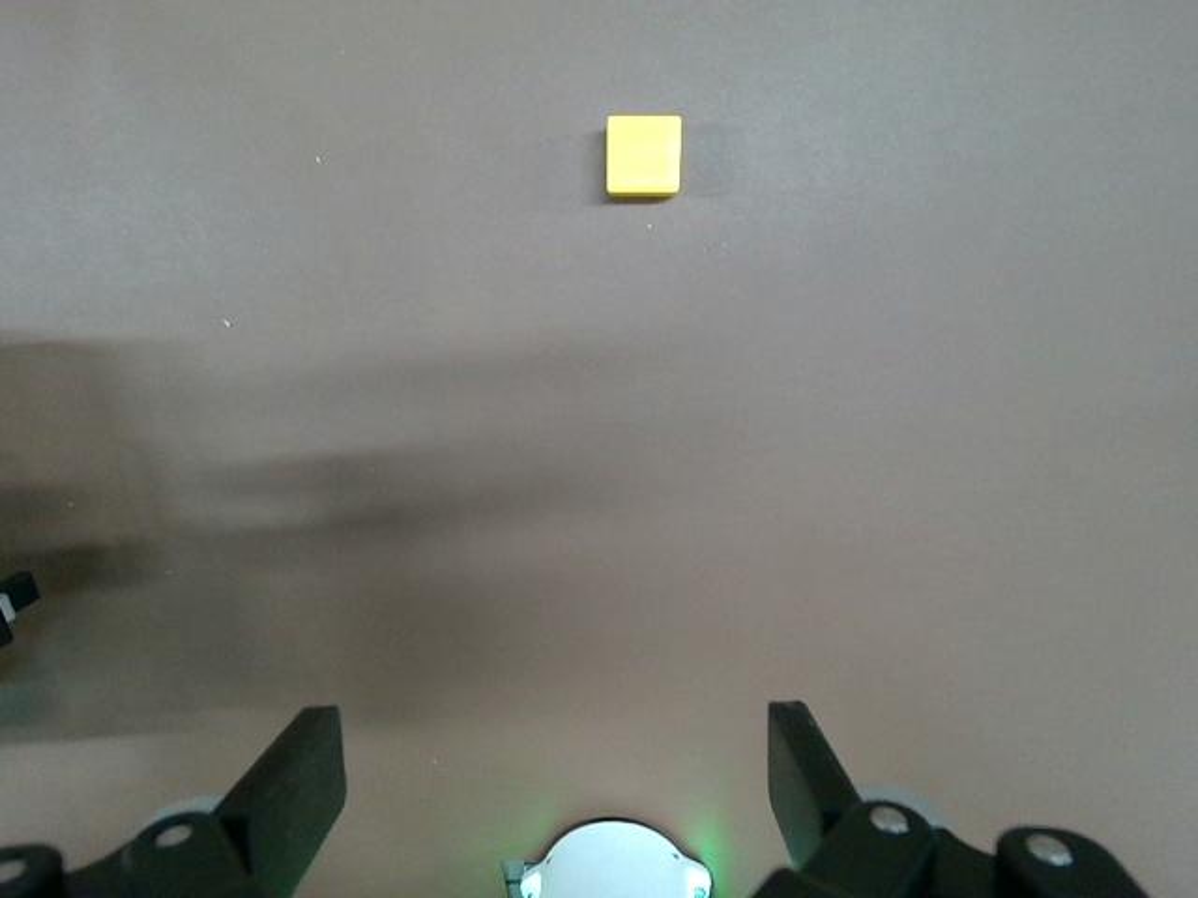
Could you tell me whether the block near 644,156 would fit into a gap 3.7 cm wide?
no
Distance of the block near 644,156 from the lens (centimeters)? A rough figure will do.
around 50 cm
